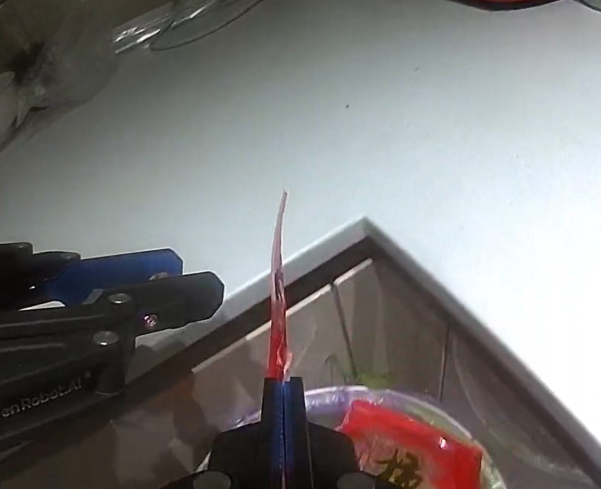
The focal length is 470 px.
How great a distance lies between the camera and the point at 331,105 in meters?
0.400

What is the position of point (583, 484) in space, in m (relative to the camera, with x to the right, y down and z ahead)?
(0.171, 0.138, 0.213)

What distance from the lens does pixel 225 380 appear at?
336mm

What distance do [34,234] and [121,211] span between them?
9.8 centimetres

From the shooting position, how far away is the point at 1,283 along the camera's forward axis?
0.490 ft

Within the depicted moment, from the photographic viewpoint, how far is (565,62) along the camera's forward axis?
388mm

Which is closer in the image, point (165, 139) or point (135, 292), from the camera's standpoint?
point (135, 292)

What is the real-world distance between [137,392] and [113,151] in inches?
10.15

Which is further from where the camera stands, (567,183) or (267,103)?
(267,103)

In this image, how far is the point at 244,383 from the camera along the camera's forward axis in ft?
1.148

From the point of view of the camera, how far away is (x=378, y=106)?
1.264 feet

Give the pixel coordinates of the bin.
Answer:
[497,481]

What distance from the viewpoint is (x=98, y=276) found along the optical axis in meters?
0.170

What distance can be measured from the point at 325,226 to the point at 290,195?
0.043 meters

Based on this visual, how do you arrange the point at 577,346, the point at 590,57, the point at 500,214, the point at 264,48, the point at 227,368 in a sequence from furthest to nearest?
the point at 264,48 > the point at 590,57 > the point at 227,368 > the point at 500,214 > the point at 577,346

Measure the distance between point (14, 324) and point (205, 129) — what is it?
0.340 meters

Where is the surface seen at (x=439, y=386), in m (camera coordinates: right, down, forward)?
(0.116, 0.115, 0.361)

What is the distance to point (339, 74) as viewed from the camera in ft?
1.444

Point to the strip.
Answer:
(277, 291)
